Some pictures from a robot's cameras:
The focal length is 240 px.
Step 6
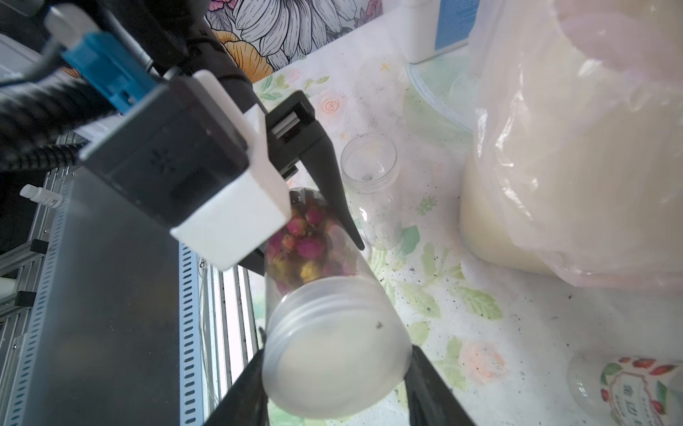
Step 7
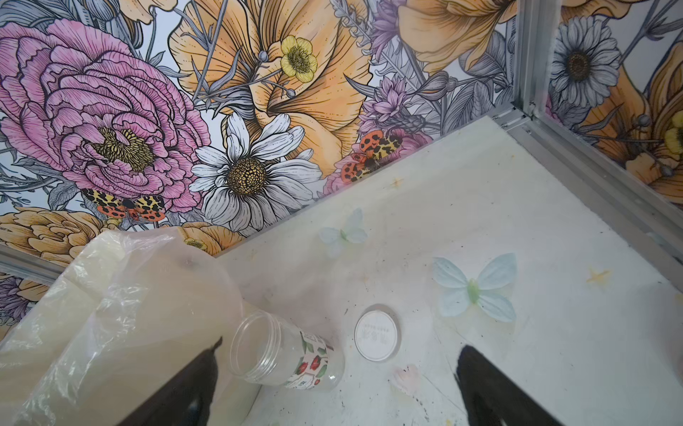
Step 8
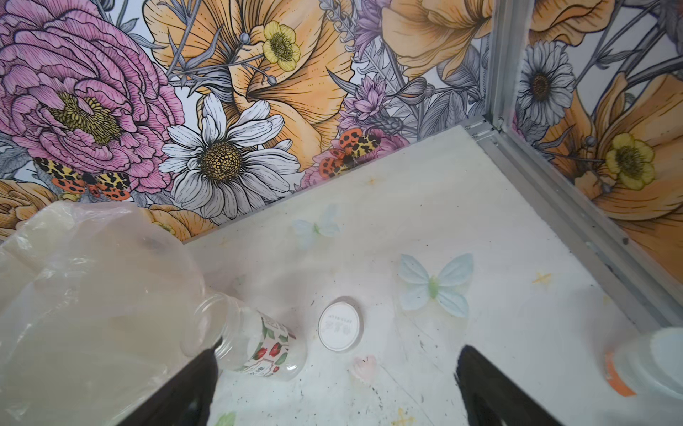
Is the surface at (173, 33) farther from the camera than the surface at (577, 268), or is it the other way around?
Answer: the surface at (173, 33)
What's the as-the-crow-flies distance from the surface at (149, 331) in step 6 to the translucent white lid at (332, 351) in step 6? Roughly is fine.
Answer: 49 cm
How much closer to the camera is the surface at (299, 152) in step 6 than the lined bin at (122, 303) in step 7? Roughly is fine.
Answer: 8 cm
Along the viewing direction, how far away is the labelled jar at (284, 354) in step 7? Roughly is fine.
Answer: 25 cm
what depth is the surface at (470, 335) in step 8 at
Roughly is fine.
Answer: 29 cm
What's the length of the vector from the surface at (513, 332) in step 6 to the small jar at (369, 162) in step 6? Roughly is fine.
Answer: 26 cm
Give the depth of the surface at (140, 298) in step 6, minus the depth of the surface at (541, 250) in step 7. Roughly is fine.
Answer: 14 cm
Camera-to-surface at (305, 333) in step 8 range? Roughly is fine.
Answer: 37 cm
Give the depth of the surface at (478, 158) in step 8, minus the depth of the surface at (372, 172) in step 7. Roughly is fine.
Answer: -12 cm
